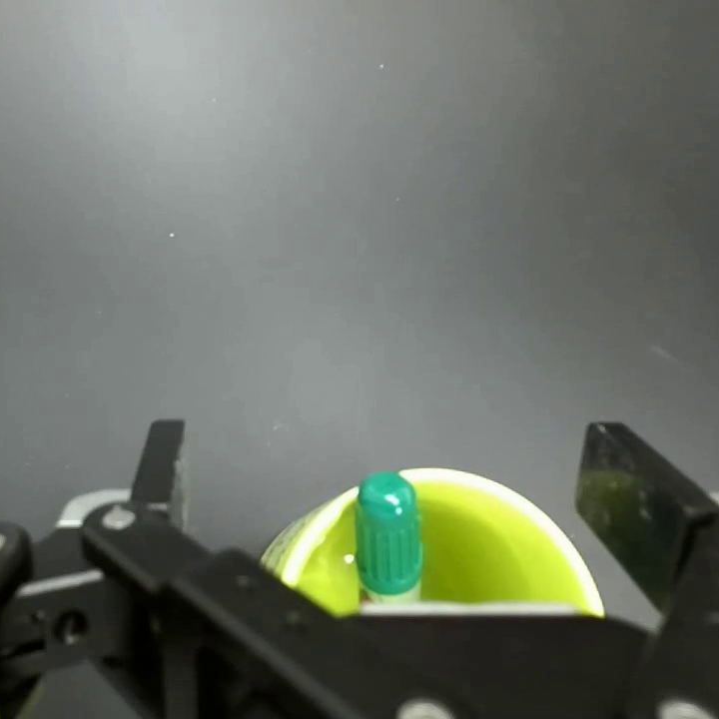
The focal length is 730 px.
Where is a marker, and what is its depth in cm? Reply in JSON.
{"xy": [386, 510], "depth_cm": 17.5}
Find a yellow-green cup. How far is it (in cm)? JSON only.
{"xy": [501, 557], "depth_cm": 21.1}
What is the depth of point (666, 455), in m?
0.301
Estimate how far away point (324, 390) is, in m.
0.297
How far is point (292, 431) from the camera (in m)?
0.291
